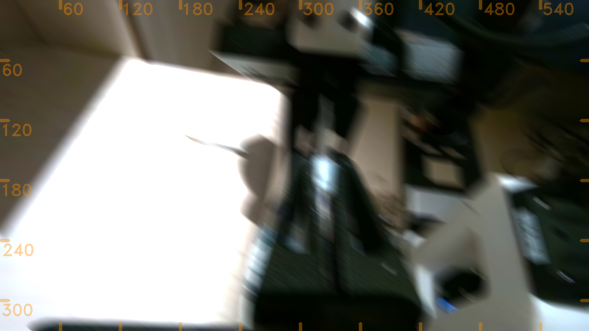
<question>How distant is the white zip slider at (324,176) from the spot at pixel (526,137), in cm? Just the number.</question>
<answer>184.5</answer>
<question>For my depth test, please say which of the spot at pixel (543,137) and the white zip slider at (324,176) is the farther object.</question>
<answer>spot at pixel (543,137)</answer>
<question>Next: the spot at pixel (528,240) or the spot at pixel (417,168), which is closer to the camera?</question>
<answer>spot at pixel (528,240)</answer>
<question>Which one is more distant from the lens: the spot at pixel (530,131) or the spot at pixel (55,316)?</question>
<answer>spot at pixel (530,131)</answer>
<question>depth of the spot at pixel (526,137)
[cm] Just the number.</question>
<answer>152.5</answer>
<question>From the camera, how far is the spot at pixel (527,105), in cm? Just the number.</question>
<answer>164.9</answer>
